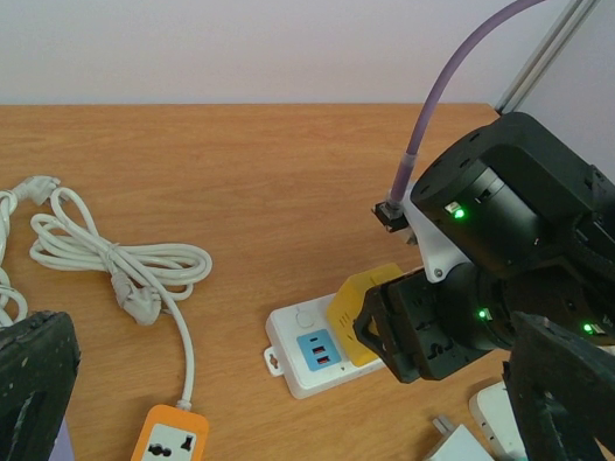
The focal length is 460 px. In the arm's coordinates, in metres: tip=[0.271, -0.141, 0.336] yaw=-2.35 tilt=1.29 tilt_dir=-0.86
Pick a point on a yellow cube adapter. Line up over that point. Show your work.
Yellow cube adapter: pixel (344, 306)
Going straight down, the gripper lands: below the picture
Gap right in the picture ≈ 0.116 m
Gap up in the picture ≈ 0.169 m
Picture right, in the arm's axes = (cos(yaw), sin(yaw)) = (cos(-2.35), sin(-2.35)) = (-0.703, -0.711)
Picture up, in the arm's axes = (-sin(yaw), cos(yaw)) = (0.711, -0.703)
Move = gap right × picture right + gap up × picture up = 0.116 × (-0.703, -0.711) + 0.169 × (0.711, -0.703) = (0.039, -0.201) m
Goal = tip + move = (0.271, -0.141) + (0.039, -0.201) = (0.310, -0.342) m
Length of the move = √(0.039² + (-0.201)²) = 0.205 m
Lined up to begin with (within 0.02 m)? 0.205 ≥ 0.02, so no
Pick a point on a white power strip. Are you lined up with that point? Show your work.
White power strip: pixel (306, 353)
Going straight down, the gripper lands: below the picture
Gap right in the picture ≈ 0.096 m
Gap up in the picture ≈ 0.149 m
Picture right, in the arm's axes = (cos(yaw), sin(yaw)) = (cos(-2.35), sin(-2.35)) = (-0.703, -0.711)
Picture up, in the arm's axes = (-sin(yaw), cos(yaw)) = (0.711, -0.703)
Move = gap right × picture right + gap up × picture up = 0.096 × (-0.703, -0.711) + 0.149 × (0.711, -0.703) = (0.038, -0.173) m
Goal = tip + move = (0.271, -0.141) + (0.038, -0.173) = (0.309, -0.314) m
Length of the move = √(0.038² + (-0.173)²) = 0.177 m
Lined up (within 0.02 m)? 0.177 ≥ 0.02, so no
